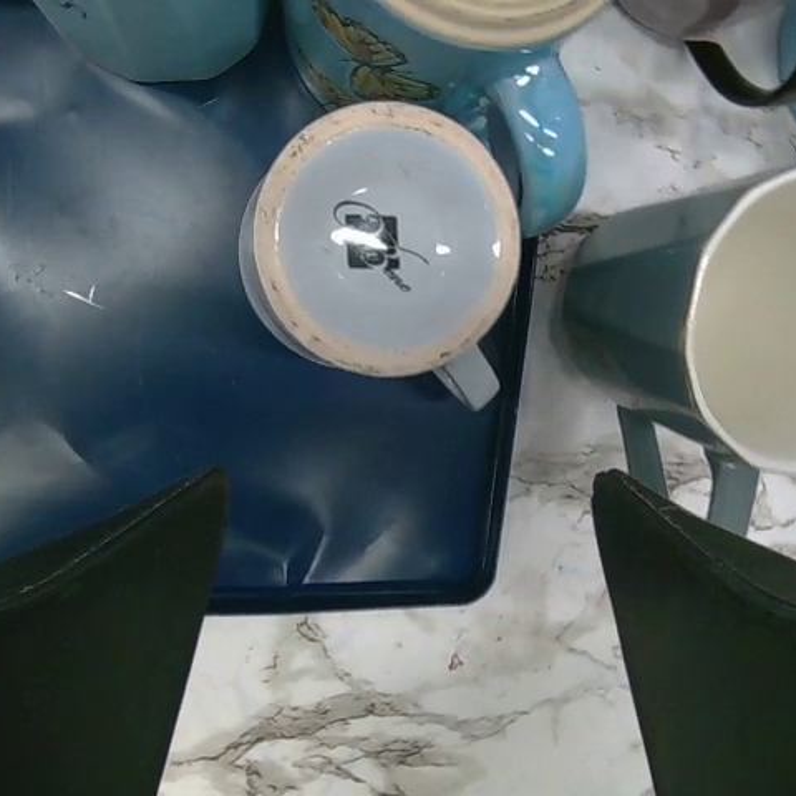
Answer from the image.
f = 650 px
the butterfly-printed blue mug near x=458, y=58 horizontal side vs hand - right
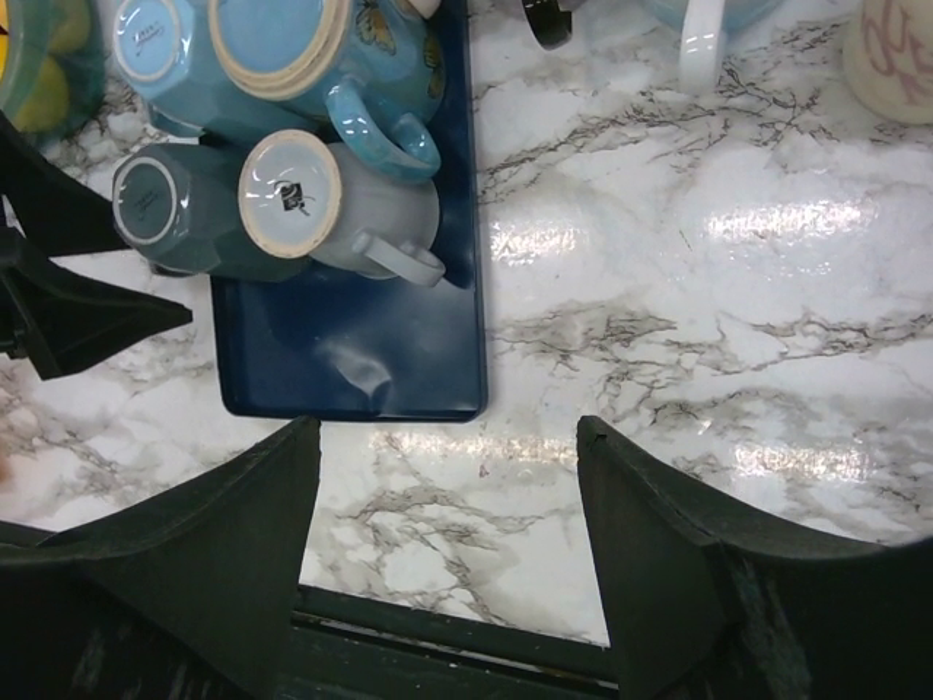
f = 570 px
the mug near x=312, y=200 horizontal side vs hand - left
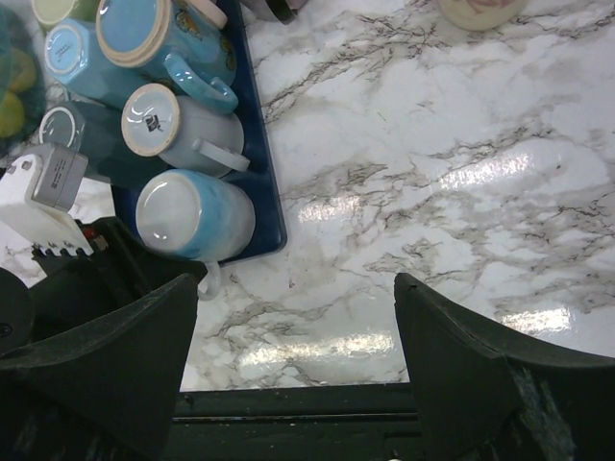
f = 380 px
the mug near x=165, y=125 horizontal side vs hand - left
